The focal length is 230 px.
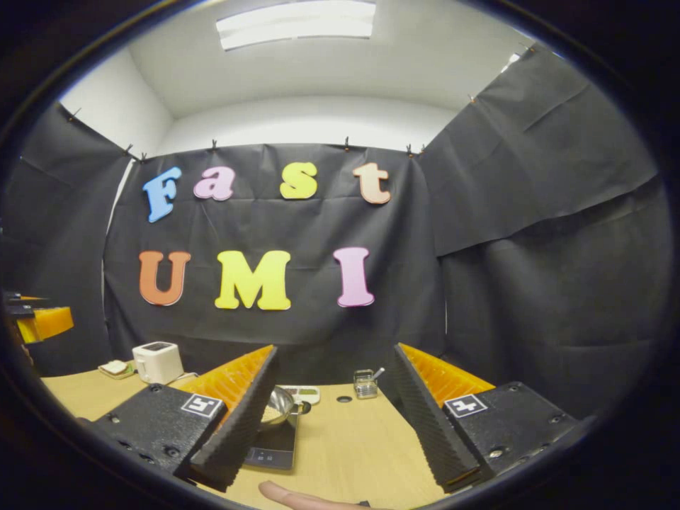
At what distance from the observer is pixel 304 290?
1.031 metres

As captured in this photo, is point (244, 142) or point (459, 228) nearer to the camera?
point (459, 228)

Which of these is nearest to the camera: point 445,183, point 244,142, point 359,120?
point 445,183

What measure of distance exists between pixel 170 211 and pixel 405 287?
4.404 ft

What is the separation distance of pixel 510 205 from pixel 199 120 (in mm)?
2732

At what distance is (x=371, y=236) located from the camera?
3.657 feet

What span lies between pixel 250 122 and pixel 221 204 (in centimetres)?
128.7

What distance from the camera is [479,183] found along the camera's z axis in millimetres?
767

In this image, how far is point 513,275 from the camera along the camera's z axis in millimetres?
617

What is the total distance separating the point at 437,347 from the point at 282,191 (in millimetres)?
1211

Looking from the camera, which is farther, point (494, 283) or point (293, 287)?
point (293, 287)

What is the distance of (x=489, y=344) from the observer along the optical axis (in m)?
0.679

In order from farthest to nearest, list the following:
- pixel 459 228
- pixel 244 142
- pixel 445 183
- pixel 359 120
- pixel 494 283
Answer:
pixel 359 120, pixel 244 142, pixel 445 183, pixel 459 228, pixel 494 283

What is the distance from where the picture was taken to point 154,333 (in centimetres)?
80.3

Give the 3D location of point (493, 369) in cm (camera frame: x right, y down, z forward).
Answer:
(59.3, 48.8, 61.5)

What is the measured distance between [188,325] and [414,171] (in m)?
1.583

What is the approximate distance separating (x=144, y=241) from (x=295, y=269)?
34.94 inches

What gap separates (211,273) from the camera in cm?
99.2

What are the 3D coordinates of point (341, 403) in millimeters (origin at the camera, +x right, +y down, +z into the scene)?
(11, 566, 617)

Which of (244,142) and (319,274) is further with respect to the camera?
(244,142)

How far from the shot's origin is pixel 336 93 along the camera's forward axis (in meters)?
1.986

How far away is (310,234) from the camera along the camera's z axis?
1111 mm

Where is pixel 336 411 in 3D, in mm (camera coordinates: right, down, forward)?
(-7, 558, 560)
